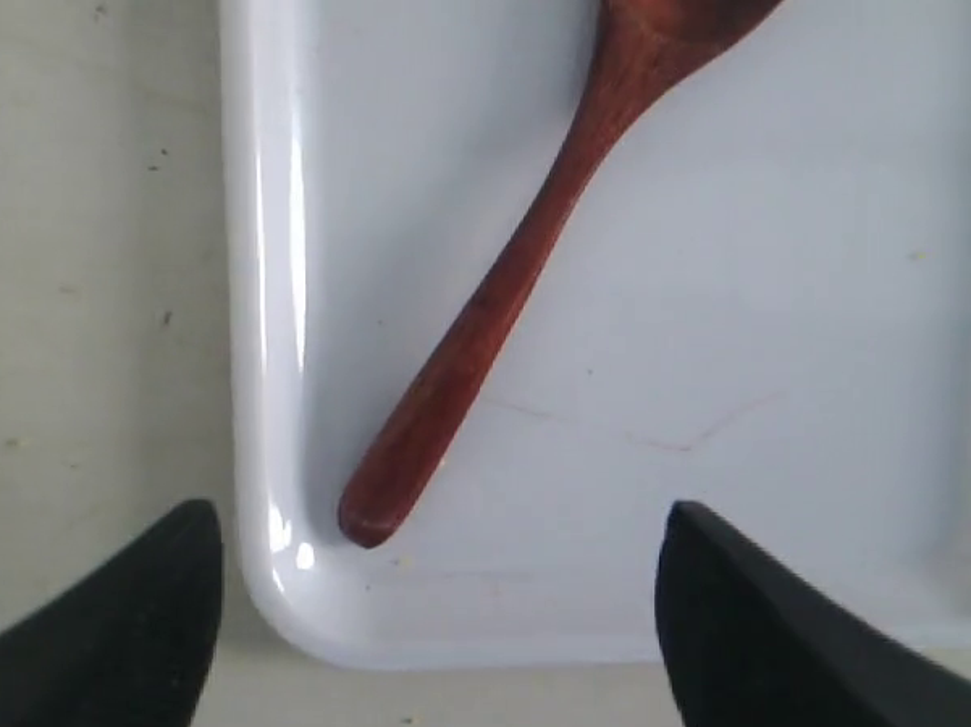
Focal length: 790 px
[request] Tell me the sideways offset of the wooden spoon relative to the end effector. [m] Answer in a sentence.
[reply] For the fingers to line up with the wooden spoon, the hand should shift 0.046 meters right.
[request] The tray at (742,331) — how far ahead of the fingertips along the approach axis? [m] Answer in a sentence.
[reply] Measured along the approach axis, the fingertips are short of the tray by 0.080 meters.
[request] Sideways adjustment for the tray? [m] Answer in a sentence.
[reply] The lateral shift required before the jaws line up with the tray is 0.072 meters right.
[request] How far forward until the jaws are level with the wooden spoon? [m] Answer in a sentence.
[reply] The approach-axis offset between the TCP and the wooden spoon is 0.086 meters.
